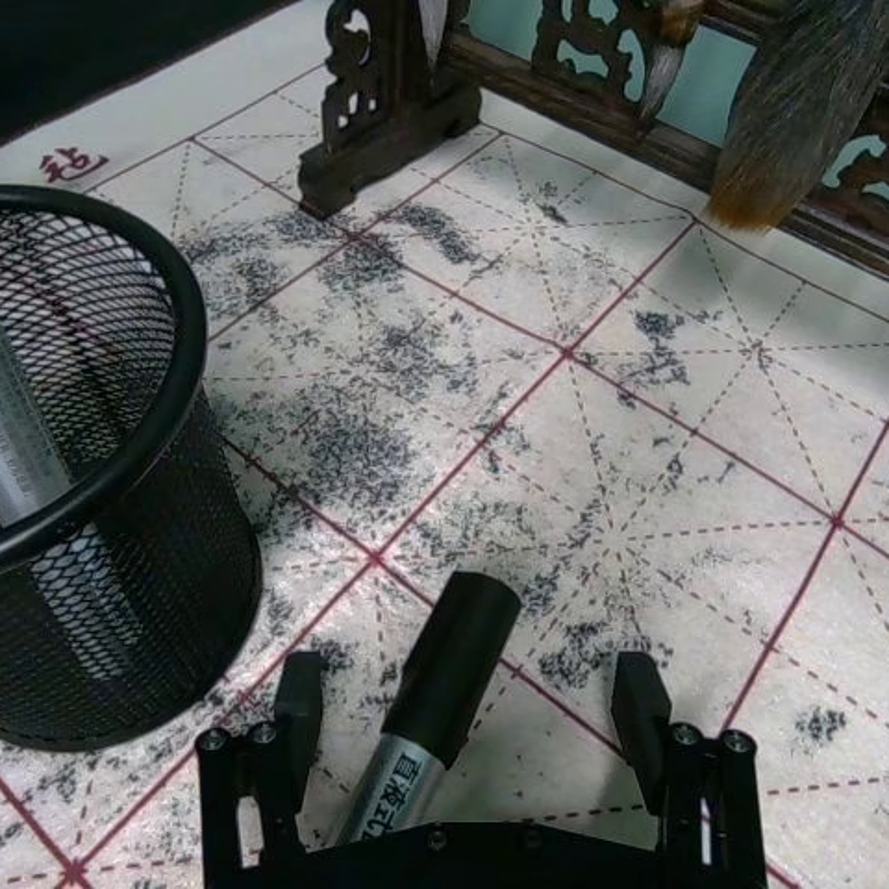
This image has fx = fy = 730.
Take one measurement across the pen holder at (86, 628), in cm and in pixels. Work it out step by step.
True size ≈ 12.4 cm
Edges: (52, 189), (52, 749)
Apparent size = 749 − 189 = 560 px
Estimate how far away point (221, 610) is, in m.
0.170
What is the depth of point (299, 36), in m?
0.365
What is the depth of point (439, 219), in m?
0.292
